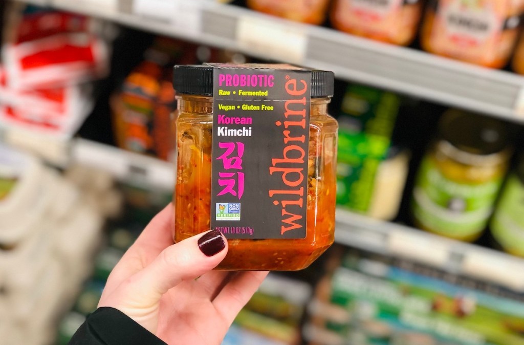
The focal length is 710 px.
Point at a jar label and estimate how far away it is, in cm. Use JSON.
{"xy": [260, 151], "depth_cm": 39.2}
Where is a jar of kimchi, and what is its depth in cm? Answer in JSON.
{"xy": [257, 162], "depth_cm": 39.3}
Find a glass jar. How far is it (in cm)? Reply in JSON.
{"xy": [202, 179], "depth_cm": 39.4}
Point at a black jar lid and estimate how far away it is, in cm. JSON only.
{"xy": [204, 79], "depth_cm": 38.6}
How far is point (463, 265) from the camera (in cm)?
56.4
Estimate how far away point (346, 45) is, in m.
0.502
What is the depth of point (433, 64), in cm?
49.0
